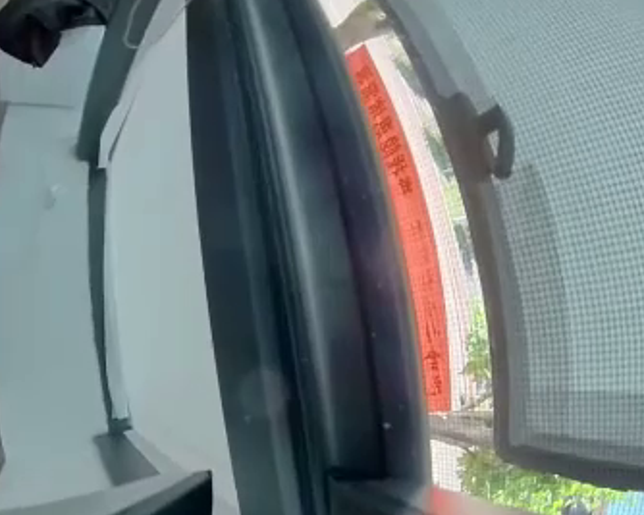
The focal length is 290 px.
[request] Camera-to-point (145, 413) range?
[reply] approx. 0.51 meters
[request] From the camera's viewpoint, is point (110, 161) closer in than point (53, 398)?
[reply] nope
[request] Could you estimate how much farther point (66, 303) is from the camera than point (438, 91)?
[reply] approx. 0.24 meters
